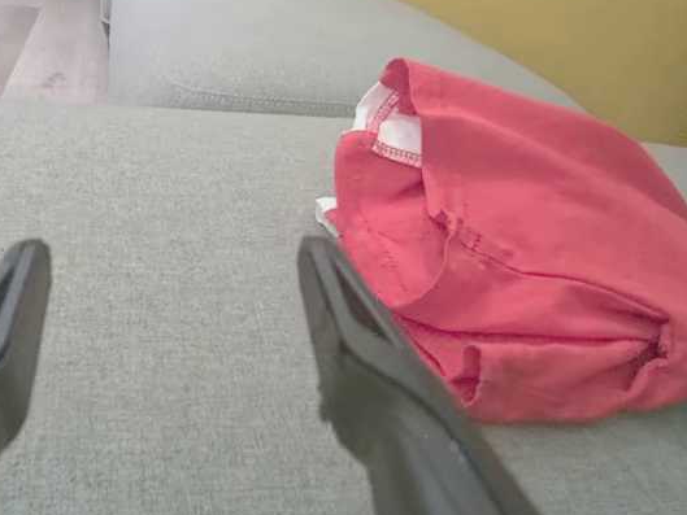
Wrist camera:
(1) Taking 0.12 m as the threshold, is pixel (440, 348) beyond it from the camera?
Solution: Yes.
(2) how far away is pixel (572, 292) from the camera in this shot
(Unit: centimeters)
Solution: Roughly 28 cm.
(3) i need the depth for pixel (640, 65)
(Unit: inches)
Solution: Roughly 34 in.
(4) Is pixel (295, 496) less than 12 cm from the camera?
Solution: No.
